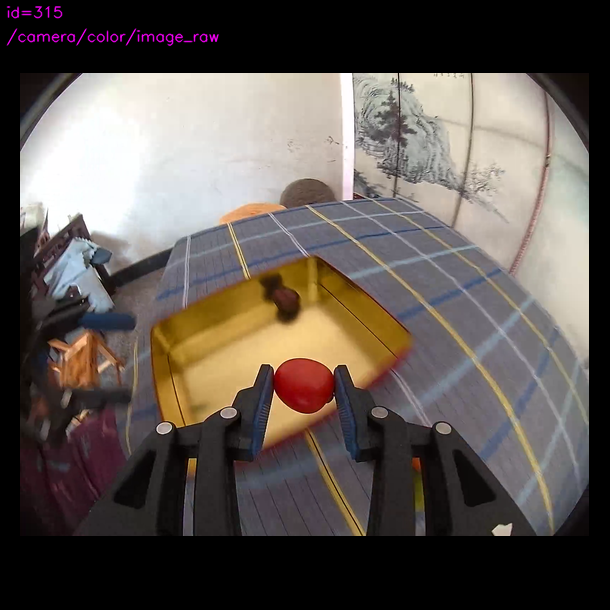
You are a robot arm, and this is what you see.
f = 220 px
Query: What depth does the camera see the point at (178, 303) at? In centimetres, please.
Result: 30.6 cm
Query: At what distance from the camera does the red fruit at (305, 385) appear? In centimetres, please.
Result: 10.7 cm
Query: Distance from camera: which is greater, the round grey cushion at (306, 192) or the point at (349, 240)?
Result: The round grey cushion at (306, 192)
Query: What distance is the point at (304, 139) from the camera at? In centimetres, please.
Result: 125.1 cm
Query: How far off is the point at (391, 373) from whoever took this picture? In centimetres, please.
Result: 21.6 cm
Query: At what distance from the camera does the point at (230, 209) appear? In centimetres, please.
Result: 147.2 cm
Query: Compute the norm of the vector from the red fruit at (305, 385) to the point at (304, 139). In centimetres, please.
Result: 177.1 cm
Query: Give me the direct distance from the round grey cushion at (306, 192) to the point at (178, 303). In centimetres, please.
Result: 152.4 cm
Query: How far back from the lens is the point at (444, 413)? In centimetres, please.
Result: 17.6 cm
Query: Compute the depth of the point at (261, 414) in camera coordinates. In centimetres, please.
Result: 8.0 cm
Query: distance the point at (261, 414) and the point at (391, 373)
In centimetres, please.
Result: 17.8 cm
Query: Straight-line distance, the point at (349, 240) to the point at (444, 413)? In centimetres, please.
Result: 34.4 cm
